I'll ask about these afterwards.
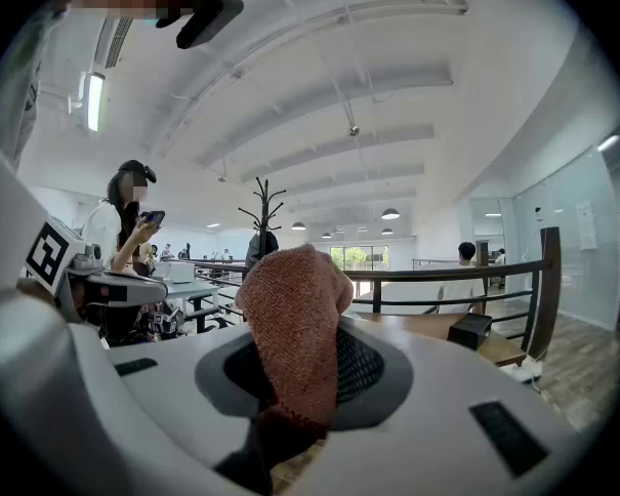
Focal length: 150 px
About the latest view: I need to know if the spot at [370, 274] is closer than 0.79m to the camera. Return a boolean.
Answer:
false
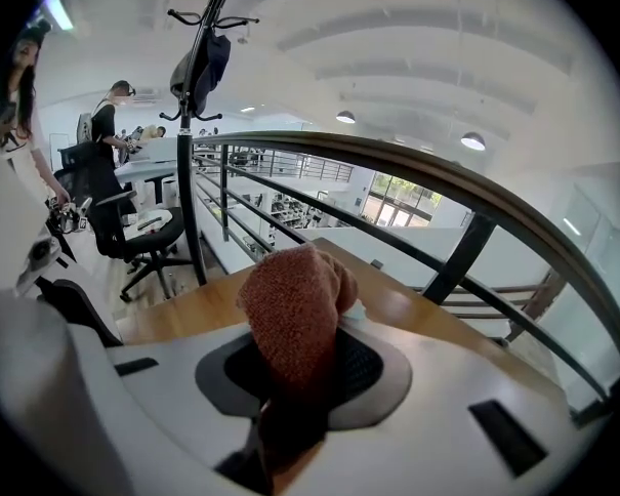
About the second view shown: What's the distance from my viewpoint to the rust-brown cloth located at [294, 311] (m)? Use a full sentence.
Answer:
From the lens, the rust-brown cloth located at [294, 311] is about 0.07m away.
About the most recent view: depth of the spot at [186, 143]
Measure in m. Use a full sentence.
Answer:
The spot at [186, 143] sits 0.36m from the camera.
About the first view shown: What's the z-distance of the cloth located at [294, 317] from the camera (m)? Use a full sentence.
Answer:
The image puts the cloth located at [294, 317] at a depth of 0.07m.
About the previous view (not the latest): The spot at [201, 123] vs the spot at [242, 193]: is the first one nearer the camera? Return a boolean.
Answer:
true
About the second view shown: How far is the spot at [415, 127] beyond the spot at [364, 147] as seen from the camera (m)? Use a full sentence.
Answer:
Behind the spot at [364, 147], at a greater camera distance, sits the spot at [415, 127], by 3.45m.
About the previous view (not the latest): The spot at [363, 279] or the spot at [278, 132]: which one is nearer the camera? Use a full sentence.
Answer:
Comparing the spot at [363, 279] with the spot at [278, 132], the nearer to the camera is the spot at [363, 279].
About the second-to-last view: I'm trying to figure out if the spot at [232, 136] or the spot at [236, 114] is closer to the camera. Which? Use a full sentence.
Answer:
Of the spot at [232, 136] and the spot at [236, 114], the shallower in depth is the spot at [236, 114].
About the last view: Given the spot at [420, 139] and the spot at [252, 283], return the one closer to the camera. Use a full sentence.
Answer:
Checking the spot at [420, 139] against the spot at [252, 283], the one with less depth is the spot at [252, 283].
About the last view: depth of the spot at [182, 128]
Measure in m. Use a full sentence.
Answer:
The distance from the camera to the spot at [182, 128] is 0.33m.
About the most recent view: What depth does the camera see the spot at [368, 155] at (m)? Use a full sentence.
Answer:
The spot at [368, 155] lies at roughly 0.36m from the camera.
